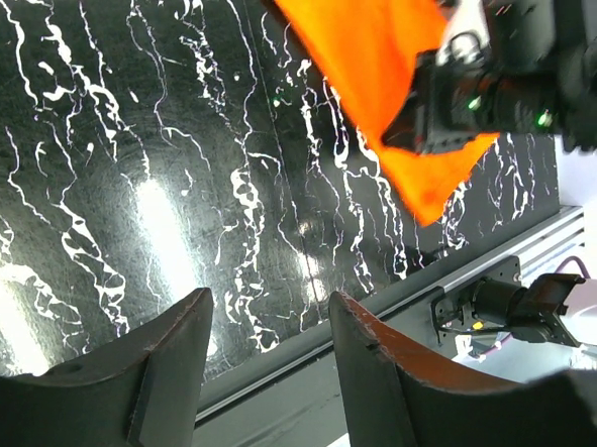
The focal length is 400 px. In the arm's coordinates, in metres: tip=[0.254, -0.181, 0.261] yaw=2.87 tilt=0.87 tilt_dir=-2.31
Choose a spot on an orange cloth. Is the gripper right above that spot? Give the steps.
Orange cloth: pixel (365, 42)
Going straight down, the gripper lands at: (145, 238)
Gap right in the picture ≈ 0.240 m
Gap up in the picture ≈ 0.215 m
Picture right, in the arm's axes = (cos(yaw), sin(yaw)) = (cos(2.87), sin(2.87)) = (-0.963, 0.268)
Picture up, in the arm's axes = (-sin(yaw), cos(yaw)) = (-0.268, -0.963)
Move = gap right × picture right + gap up × picture up = 0.240 × (-0.963, 0.268) + 0.215 × (-0.268, -0.963) = (-0.289, -0.143) m
Goal = tip + move = (0.254, -0.181) + (-0.289, -0.143) = (-0.035, -0.324) m
Length of the move = √((-0.289)² + (-0.143)²) = 0.322 m
Lined up (within 0.02 m)? 0.322 ≥ 0.02, so no
